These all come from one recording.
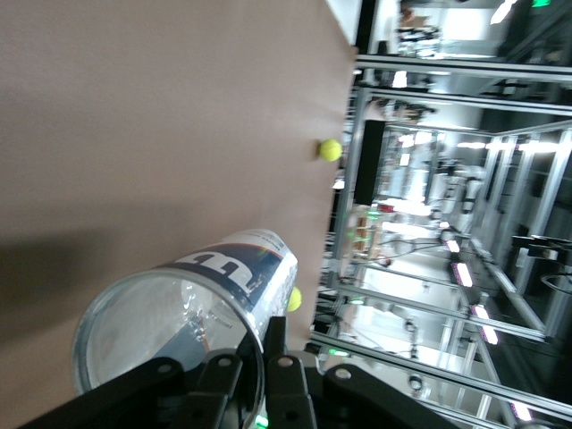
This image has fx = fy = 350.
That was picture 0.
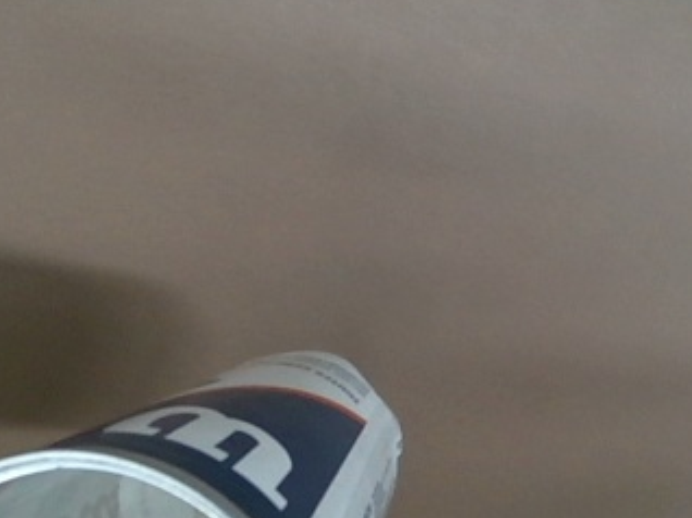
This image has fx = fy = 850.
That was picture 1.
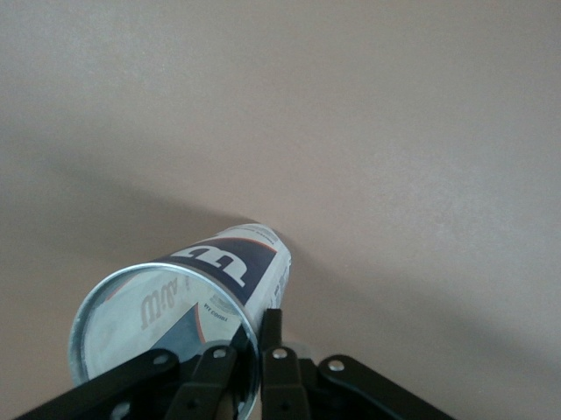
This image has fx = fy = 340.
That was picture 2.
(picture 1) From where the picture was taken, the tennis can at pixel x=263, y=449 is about sixteen centimetres away.
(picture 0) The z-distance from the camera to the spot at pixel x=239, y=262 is seventeen centimetres.
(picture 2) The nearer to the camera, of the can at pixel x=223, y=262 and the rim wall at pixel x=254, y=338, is the rim wall.
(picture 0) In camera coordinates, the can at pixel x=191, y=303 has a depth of twenty-one centimetres.
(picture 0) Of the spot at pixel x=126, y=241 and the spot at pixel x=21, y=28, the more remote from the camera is the spot at pixel x=126, y=241.
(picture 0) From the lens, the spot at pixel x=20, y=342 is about twenty-six centimetres away.
